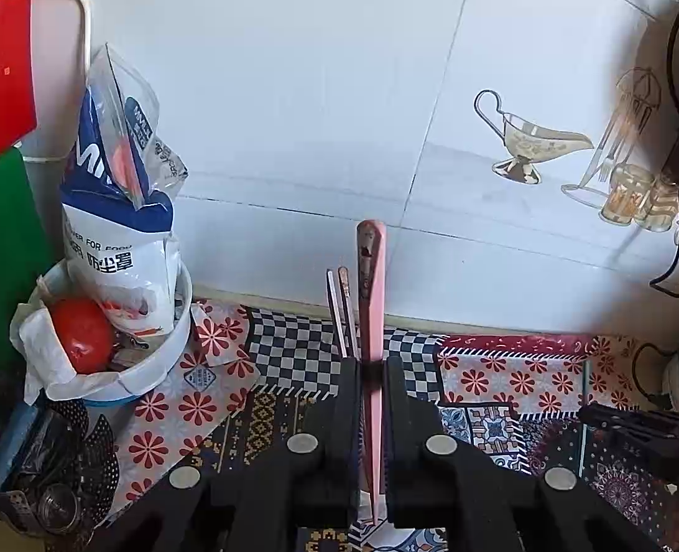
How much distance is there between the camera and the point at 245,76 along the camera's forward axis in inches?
11.37

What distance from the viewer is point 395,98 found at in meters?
0.295

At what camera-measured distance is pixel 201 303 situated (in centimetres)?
42.0

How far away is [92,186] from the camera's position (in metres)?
0.223

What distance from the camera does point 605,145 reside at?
0.294 meters

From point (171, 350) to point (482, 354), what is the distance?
0.387 m

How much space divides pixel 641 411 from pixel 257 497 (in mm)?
371

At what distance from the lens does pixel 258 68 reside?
28.4cm

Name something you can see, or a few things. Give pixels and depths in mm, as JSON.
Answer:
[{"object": "blue-and-white bag", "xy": [115, 196], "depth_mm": 230}, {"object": "white bowl", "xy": [163, 358], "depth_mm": 312}, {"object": "white tiled wall", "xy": [281, 58], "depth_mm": 277}, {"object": "pink utensil", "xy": [370, 296], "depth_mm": 109}]

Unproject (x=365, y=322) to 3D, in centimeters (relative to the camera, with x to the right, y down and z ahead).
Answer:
(0.8, 1.4, 11.2)

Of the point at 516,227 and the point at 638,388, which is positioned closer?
the point at 516,227

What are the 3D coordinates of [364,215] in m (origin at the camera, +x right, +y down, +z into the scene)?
(0.024, -0.060, 0.375)

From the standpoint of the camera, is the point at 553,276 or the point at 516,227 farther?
the point at 553,276

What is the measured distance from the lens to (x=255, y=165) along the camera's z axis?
346mm

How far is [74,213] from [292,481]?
0.276 metres

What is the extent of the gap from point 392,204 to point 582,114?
20.8 cm

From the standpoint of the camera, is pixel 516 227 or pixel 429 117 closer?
pixel 429 117

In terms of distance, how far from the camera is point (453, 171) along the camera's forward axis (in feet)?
1.102
